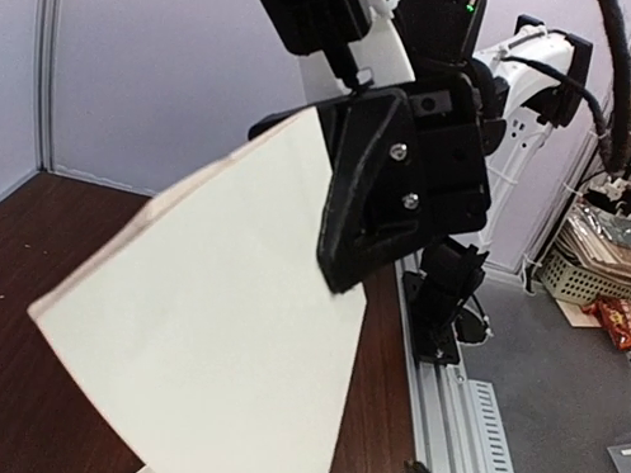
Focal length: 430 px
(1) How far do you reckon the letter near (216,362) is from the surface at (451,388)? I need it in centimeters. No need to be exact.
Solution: approx 52 cm
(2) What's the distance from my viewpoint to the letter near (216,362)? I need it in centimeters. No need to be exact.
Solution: About 7 cm.
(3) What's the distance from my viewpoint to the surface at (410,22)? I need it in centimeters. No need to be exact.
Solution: It's about 21 cm away.
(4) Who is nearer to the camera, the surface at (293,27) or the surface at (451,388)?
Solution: It looks like the surface at (293,27) is nearer.
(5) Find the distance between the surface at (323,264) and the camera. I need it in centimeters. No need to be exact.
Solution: 12 cm or so.
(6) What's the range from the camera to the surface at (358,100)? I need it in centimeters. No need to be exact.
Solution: It's roughly 16 cm from the lens.
